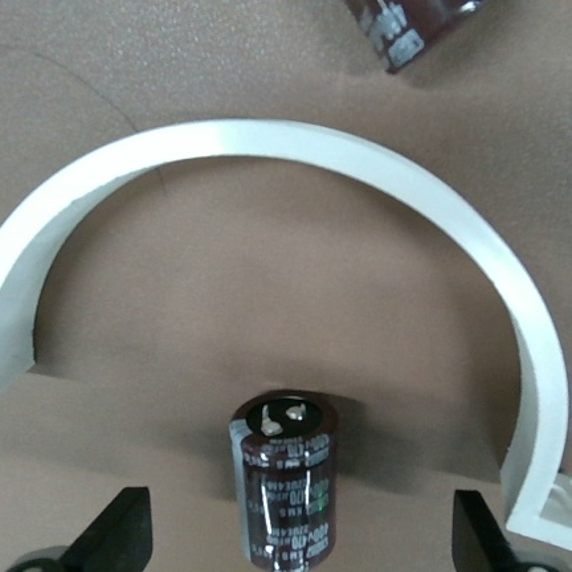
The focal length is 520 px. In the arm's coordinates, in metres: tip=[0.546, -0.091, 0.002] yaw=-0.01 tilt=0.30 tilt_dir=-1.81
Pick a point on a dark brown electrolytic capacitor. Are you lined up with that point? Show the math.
Dark brown electrolytic capacitor: at (401, 27)
Spot straight below the gripper: (301, 517)
Error right in the picture ≈ 0.026 m
Error up in the picture ≈ 0.134 m
Picture right, in the arm's axes = (cos(yaw), sin(yaw)) = (cos(-0.01), sin(-0.01)) = (1.000, -0.010)
Picture up, in the arm's axes = (-sin(yaw), cos(yaw)) = (0.010, 1.000)
Move = error right × picture right + error up × picture up = 0.026 × (1.000, -0.010) + 0.134 × (0.010, 1.000) = (0.027, 0.134) m
New position = tip + move = (0.546, -0.091) + (0.027, 0.134) = (0.573, 0.043) m
Distance to move = √(0.027² + 0.134²) = 0.137 m
Lined up (within 0.02 m)? 0.137 ≥ 0.02, so no
